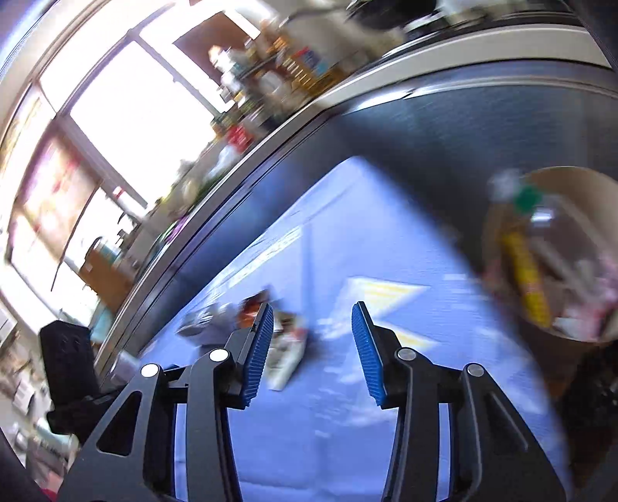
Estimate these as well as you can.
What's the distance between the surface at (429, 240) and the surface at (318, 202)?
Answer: Around 9.1 in.
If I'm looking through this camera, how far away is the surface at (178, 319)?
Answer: Around 22.0 in.
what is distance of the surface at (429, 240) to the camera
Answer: Around 7.4 in.
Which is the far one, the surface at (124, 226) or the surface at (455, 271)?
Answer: The surface at (124, 226).
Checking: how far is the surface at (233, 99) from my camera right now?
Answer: Around 40.4 in.
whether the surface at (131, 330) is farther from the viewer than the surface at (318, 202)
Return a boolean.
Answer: True
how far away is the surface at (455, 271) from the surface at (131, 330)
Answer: Around 41.9 in.
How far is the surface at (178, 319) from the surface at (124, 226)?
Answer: Around 38.5 in.
